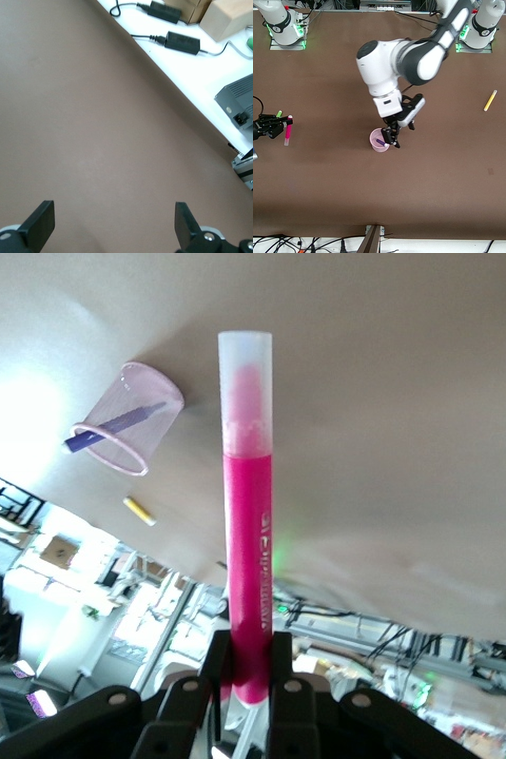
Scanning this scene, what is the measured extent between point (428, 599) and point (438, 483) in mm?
413

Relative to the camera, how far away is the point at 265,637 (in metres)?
0.14

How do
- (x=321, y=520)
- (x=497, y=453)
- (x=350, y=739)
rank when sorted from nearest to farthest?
1. (x=350, y=739)
2. (x=497, y=453)
3. (x=321, y=520)

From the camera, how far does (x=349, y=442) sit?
0.42 meters

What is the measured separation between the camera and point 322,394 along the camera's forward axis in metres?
0.37

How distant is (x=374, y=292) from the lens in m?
0.26

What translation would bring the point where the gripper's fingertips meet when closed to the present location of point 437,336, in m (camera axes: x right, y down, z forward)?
(0.126, -0.177, 0.107)

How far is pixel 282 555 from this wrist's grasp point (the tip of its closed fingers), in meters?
0.73

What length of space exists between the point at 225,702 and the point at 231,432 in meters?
0.09

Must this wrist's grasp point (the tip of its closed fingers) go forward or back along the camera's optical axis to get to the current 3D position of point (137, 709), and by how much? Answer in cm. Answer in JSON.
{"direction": "back", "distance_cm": 5.1}

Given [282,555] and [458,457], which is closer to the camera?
[458,457]

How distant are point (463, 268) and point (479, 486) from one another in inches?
9.02

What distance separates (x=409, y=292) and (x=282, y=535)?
1.829 ft

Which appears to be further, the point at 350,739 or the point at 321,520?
the point at 321,520

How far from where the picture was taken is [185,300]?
0.34 meters

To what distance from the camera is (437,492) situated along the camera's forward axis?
1.423 feet

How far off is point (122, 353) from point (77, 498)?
0.87 meters

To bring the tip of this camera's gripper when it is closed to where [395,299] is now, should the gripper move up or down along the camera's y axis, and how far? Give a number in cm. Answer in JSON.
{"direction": "up", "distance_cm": 19.7}

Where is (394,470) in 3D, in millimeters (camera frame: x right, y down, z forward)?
(152, -38, 432)

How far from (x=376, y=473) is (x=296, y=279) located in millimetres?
236

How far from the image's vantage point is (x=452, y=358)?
0.920 feet

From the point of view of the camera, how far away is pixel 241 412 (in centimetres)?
11.5

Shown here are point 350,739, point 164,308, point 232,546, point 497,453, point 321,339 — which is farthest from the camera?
point 164,308

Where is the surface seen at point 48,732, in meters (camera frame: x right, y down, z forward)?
(-0.049, 0.054, 0.101)

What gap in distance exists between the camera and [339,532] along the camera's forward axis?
641mm

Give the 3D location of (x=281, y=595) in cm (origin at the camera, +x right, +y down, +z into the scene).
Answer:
(8.4, 26.0, 117.3)
